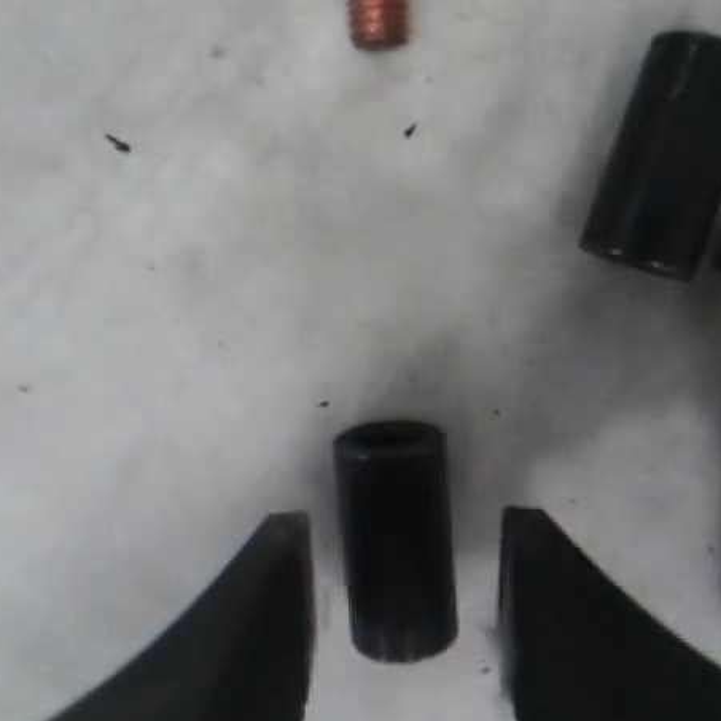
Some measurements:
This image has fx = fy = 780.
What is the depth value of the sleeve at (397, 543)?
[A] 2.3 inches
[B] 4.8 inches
B
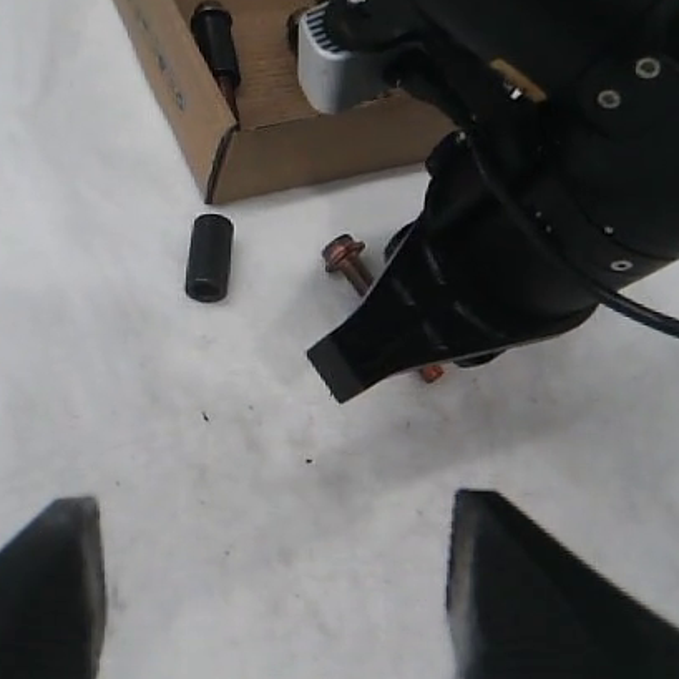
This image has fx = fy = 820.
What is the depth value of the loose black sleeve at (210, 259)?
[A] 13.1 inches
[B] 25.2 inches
A
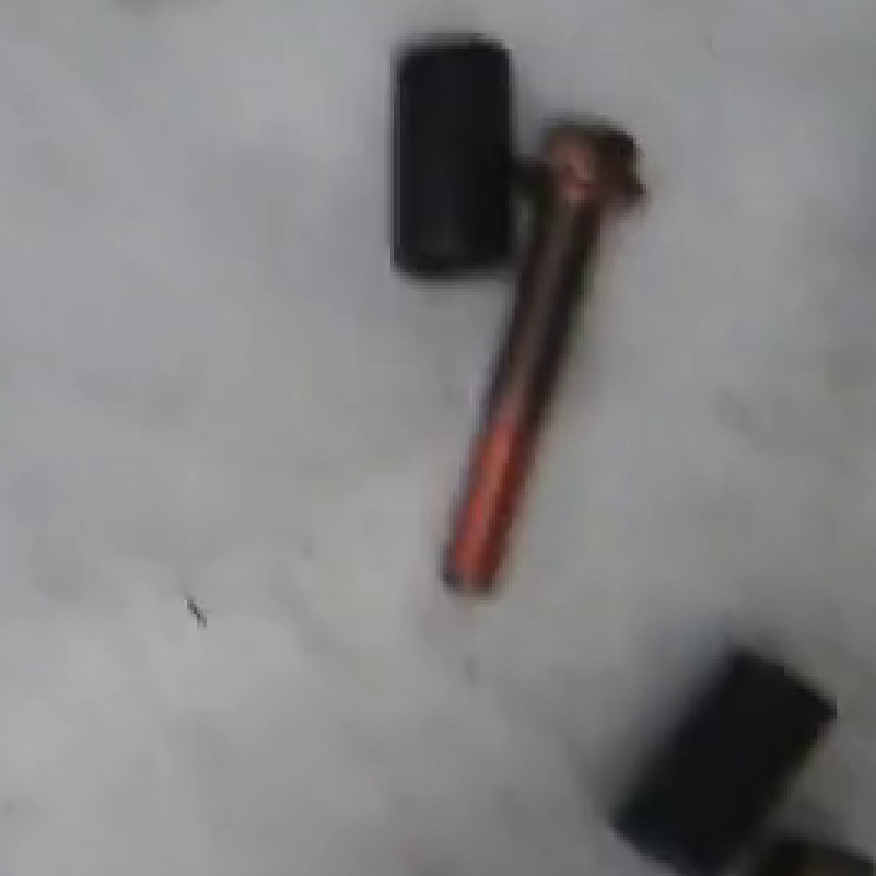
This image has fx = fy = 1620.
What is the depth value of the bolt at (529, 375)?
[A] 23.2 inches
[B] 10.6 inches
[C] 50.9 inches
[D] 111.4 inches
B
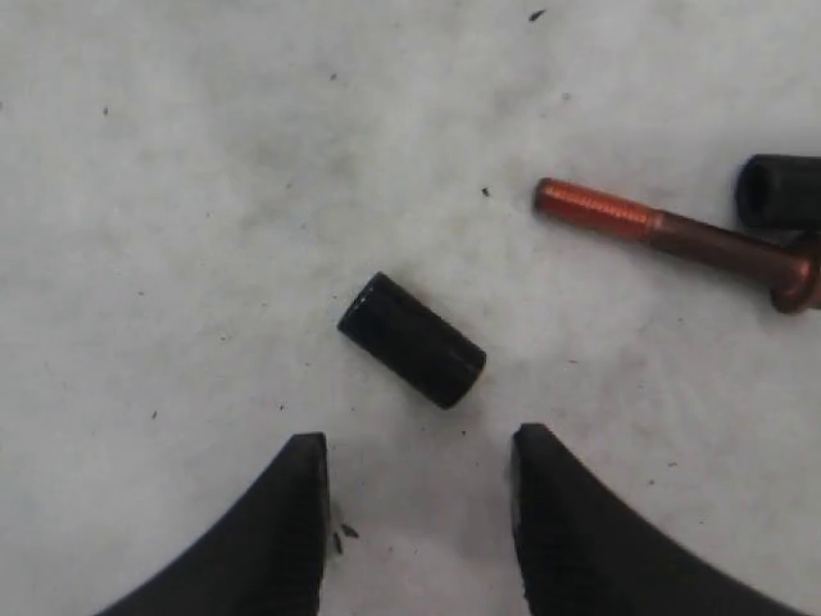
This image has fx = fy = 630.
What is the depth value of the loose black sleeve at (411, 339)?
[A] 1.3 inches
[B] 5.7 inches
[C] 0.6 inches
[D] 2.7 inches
B
